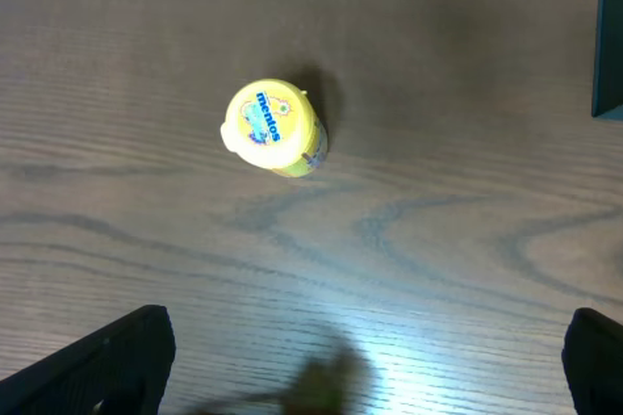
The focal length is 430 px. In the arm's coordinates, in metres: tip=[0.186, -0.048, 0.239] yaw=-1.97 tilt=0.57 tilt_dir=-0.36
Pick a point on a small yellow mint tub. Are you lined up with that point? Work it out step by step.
Small yellow mint tub: at (272, 128)
Spot straight below the gripper: (369, 256)
Offset right in the image ≈ -0.059 m
Offset up in the image ≈ 0.083 m
Image right, in the arm's axes = (cos(yaw), sin(yaw)) = (cos(-1.97), sin(-1.97)) = (-0.389, -0.921)
Image up, in the arm's axes = (-sin(yaw), cos(yaw)) = (0.921, -0.389)
Move = offset right × image right + offset up × image up = -0.059 × (-0.389, -0.921) + 0.083 × (0.921, -0.389) = (0.099, 0.022) m
New position = tip + move = (0.186, -0.048) + (0.099, 0.022) = (0.285, -0.026) m
Distance to move = √(0.099² + 0.022²) = 0.101 m
Lined up (within 0.02 m)? 0.101 ≥ 0.02, so no
